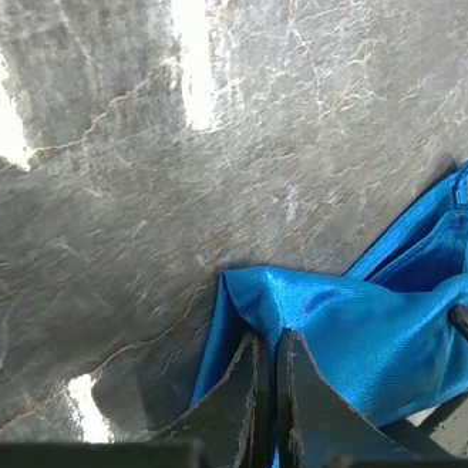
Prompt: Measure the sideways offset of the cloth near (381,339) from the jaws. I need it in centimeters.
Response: right by 3.5

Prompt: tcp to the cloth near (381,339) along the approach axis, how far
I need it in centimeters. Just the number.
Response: 2.0

